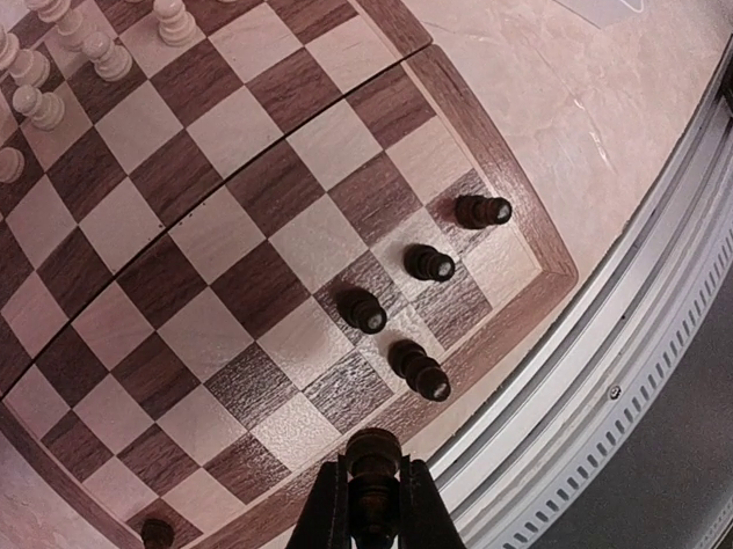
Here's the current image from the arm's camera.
<question>Which has more distance from the camera: the metal rail at (644, 379) or pixel (465, 24)? Reply in plain English.</question>
<answer>The metal rail at (644, 379), it's more distant.</answer>
<question>Which has more distance from the camera: pixel (698, 386) or pixel (255, 75)? Reply in plain English.</question>
<answer>Pixel (698, 386), it's more distant.</answer>
<question>Which has more distance from the camera: pixel (87, 498) or pixel (673, 173)? Reply in plain English.</question>
<answer>Pixel (673, 173), it's more distant.</answer>
<question>Which has more distance from the camera: pixel (79, 160) or pixel (488, 292)? Reply in plain English.</question>
<answer>Pixel (488, 292), it's more distant.</answer>
